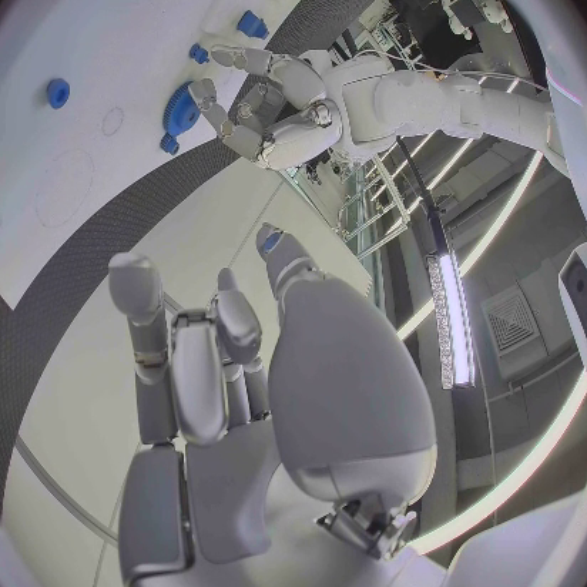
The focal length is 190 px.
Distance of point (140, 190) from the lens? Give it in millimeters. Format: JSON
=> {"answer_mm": 205}
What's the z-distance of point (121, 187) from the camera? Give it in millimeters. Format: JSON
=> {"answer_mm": 162}
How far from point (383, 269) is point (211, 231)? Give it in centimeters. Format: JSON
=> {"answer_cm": 289.2}
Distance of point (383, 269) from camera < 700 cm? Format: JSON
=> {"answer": true}
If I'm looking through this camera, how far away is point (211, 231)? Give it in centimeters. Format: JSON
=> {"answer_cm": 103.4}
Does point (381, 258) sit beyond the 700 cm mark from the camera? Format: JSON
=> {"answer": false}
